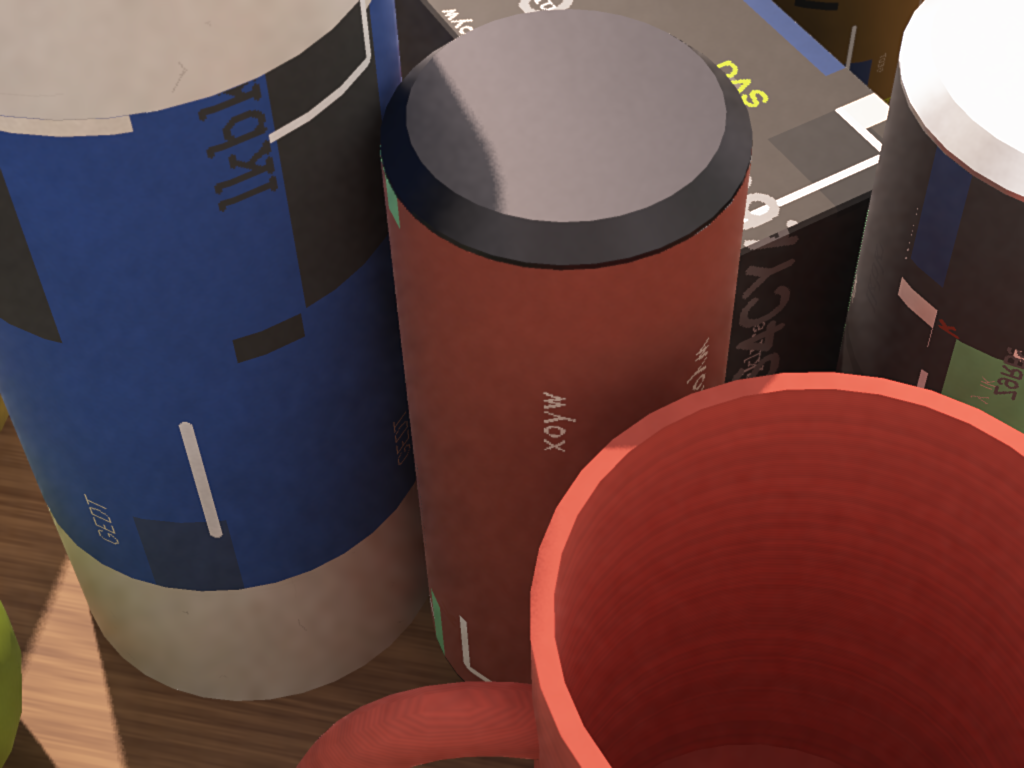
The depth at the can at pixel <549, 282> is 8.7 inches.
The distance separating the can at pixel <549, 282> and the spot at <745, 183> is roughly 1.3 inches.
The distance between the lens and the spot at <772, 293> is 12.4 inches.
The 3D distance between the spot at <33, 492> and the spot at <46, 350> comes to 4.7 inches.
Between the spot at <745, 183> and the spot at <33, 492>, the one that lies farther from the camera is the spot at <33, 492>.
